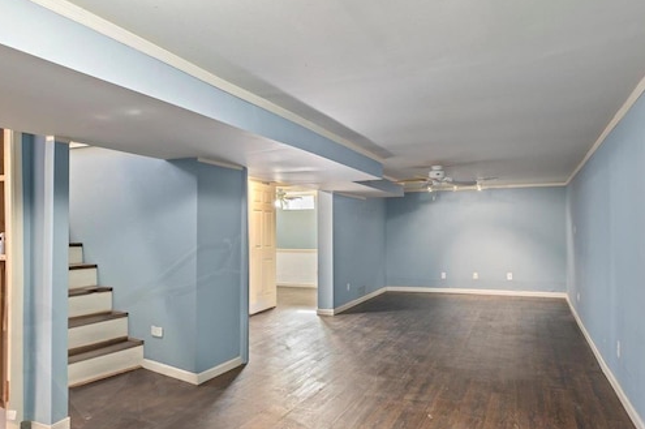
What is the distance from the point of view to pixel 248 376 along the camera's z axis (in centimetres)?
402

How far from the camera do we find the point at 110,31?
1831 mm

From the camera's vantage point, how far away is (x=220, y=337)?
13.6ft

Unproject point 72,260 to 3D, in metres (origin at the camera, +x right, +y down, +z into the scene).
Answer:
(-2.66, 0.49, 4.53)

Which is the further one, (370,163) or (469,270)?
(469,270)

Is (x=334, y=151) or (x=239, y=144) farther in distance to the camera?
(x=334, y=151)

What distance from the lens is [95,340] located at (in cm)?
405

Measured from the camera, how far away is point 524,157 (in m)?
5.42

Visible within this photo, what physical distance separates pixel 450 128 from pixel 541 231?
581 cm

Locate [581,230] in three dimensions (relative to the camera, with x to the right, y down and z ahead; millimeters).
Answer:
(3355, 210, 5849)

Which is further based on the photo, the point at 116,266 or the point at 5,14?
the point at 116,266

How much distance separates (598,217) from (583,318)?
1980 millimetres

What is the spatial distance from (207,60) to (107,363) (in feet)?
9.99

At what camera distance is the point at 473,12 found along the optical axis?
71.4 inches

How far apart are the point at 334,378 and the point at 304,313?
3.07 meters

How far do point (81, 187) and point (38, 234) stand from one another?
1.89m

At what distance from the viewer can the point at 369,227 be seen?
8630 millimetres

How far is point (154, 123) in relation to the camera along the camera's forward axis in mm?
2526

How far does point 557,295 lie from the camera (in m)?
8.40

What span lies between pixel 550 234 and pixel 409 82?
713cm

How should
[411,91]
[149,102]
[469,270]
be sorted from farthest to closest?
[469,270]
[411,91]
[149,102]

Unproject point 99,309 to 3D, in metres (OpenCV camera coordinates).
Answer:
(-2.24, 0.96, 4.29)

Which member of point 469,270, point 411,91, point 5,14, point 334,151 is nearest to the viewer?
point 5,14
